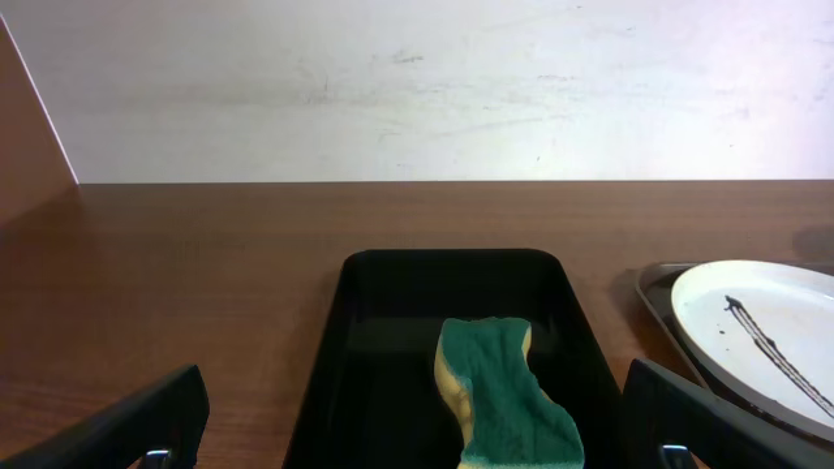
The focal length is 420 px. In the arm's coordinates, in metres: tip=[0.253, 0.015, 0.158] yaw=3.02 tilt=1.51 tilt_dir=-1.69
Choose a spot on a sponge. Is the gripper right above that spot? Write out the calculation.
Sponge: at (519, 431)
Where the gripper would land: below the picture
Gap right in the picture ≈ 0.053 m
Gap up in the picture ≈ 0.082 m
Picture right, in the arm's axes = (cos(yaw), sin(yaw)) = (cos(3.02), sin(3.02)) = (-0.993, 0.121)
Picture up, in the arm's axes = (-sin(yaw), cos(yaw)) = (-0.121, -0.993)
Move = gap right * picture right + gap up * picture up = 0.053 * (-0.993, 0.121) + 0.082 * (-0.121, -0.993) = (-0.063, -0.075) m
Target = tip + move = (0.253, 0.015) + (-0.063, -0.075) = (0.190, -0.060) m
Distance to move = sqrt((-0.063)^2 + (-0.075)^2) = 0.098 m
Lined up (within 0.02 m)? 0.098 >= 0.02, so no
